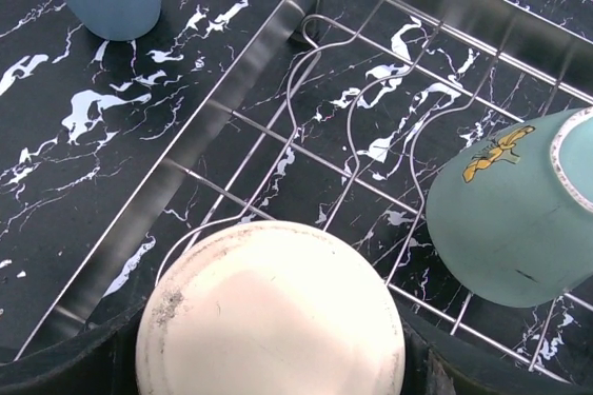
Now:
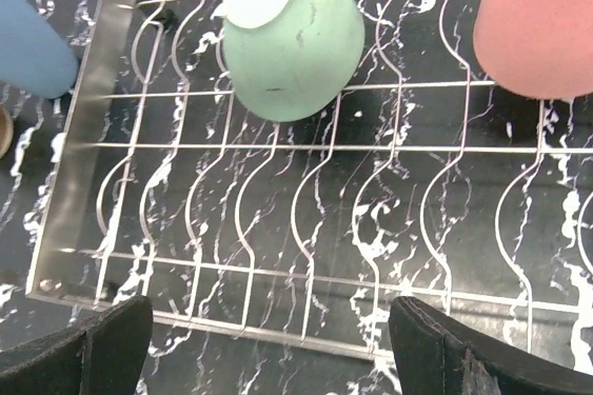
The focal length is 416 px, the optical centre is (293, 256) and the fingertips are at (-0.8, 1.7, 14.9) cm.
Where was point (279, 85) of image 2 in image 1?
[536, 275]
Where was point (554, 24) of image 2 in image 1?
out of view
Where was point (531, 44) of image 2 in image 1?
out of view
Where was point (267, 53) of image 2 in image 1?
[570, 242]
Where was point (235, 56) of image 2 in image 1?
[513, 212]
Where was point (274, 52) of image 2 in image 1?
[579, 245]
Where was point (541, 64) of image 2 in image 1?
out of view
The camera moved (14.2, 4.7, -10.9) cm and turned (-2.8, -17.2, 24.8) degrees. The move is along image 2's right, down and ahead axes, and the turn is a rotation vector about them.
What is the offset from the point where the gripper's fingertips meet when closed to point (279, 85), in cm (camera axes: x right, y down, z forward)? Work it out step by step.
Match in image 1: (536, 275)
Lens distortion: small
Without the rotation = (536, 275) rotated by (2.8, 17.2, -24.8) degrees = (719, 93)
Shift in x = 719 - 279 = 440 px
Pixels from centre = 719 - 293 = 426 px
Depth = (focal length * move right - pixels from centre * move ahead) / shift = (416 * 14.2 - 426 * (-10.9)) / 440 = (5907.2 - (-4643.4)) / 440 = 10550.6 / 440 = 24.0 cm
Right of the camera = (x - centre x) * depth / focal length = (279 - 293) * 24.0 / 416 = -0.8 cm
Down from the camera = (y - centre y) * depth / focal length = (85 - 256) * 24.0 / 416 = -9.9 cm
From the fingertips = (right, down, depth) - fingertips = (-0.8, -9.9, 24.0) - (-0.8, 1.7, 14.9) = (0.0, -11.6, 9.1) cm
Between the fingers? no
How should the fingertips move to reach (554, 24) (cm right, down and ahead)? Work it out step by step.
Match in image 1: out of view, so can't triangulate
Depth by eye ~ 18.2 cm
Right of the camera ~ 11.6 cm
Down from the camera ~ -10.3 cm
From the fingertips = (right, down, depth) - fingertips = (11.6, -10.3, 18.2) - (-0.8, 1.7, 14.9) = (12.4, -12.0, 3.3) cm
Between the fingers? no
